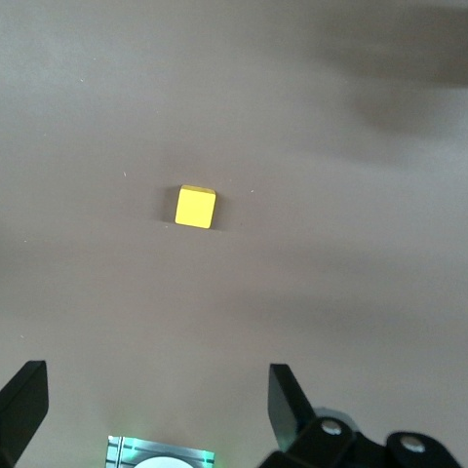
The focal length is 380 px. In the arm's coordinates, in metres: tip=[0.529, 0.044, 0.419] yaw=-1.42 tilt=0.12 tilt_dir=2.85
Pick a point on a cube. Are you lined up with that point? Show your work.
Cube: at (195, 206)
Where the gripper would land: (189, 218)
Offset right in the picture ~ 0.009 m
Offset up in the picture ~ 0.017 m
Picture right, in the arm's axes = (cos(yaw), sin(yaw)) = (cos(-1.42), sin(-1.42)) = (0.150, -0.989)
Picture up, in the arm's axes = (-sin(yaw), cos(yaw)) = (0.989, 0.150)
Move = offset right * picture right + offset up * picture up = 0.009 * (0.150, -0.989) + 0.017 * (0.989, 0.150) = (0.018, -0.006) m
Goal = tip + move = (0.529, 0.044) + (0.018, -0.006) = (0.547, 0.038) m
Distance to move = sqrt(0.018**2 + (-0.006)**2) = 0.019 m
Lined up (within 0.02 m)? 0.019 < 0.02, so yes
